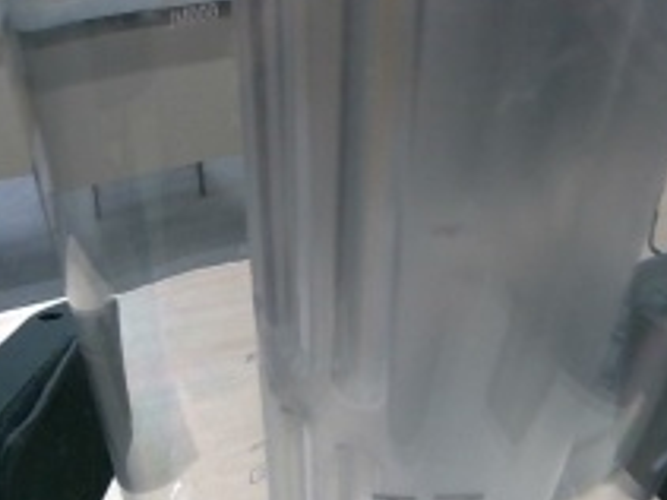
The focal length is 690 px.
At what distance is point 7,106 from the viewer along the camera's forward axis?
1.395 m

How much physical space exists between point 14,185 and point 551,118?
2415 millimetres

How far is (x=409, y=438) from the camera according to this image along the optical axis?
6.3 centimetres

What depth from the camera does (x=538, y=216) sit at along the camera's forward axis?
0.053 m

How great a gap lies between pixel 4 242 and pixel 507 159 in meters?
2.032

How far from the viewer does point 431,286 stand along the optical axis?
0.055 m

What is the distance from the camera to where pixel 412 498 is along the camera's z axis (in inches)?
2.61

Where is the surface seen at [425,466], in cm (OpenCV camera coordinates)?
(0.9, 2.1, 6.4)

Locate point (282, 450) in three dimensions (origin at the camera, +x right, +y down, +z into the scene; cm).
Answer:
(-0.5, 2.0, 6.8)

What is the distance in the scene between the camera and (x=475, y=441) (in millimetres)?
63

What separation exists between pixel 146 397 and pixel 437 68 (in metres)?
0.045

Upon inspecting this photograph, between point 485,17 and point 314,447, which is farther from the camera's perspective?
point 314,447

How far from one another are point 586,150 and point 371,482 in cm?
3.7

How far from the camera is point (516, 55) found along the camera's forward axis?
0.047 meters

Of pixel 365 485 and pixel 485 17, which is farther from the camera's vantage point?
pixel 365 485

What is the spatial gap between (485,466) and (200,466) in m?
0.030

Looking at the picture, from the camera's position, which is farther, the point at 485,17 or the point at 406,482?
the point at 406,482

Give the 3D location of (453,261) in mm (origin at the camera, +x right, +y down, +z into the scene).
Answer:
(9, 1, 54)

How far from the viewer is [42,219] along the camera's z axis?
6.506 ft

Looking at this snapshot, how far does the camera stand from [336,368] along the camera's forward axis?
6.1 centimetres
